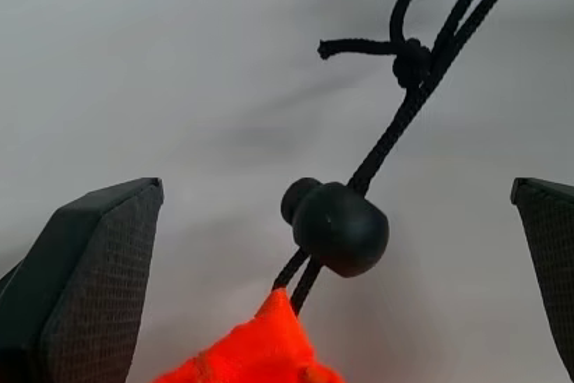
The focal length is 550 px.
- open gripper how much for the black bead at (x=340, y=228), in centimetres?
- Approximately 1.4 centimetres.
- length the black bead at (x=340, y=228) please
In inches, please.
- Somewhere around 0.9 inches.
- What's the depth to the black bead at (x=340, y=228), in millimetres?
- The depth is 103 millimetres.
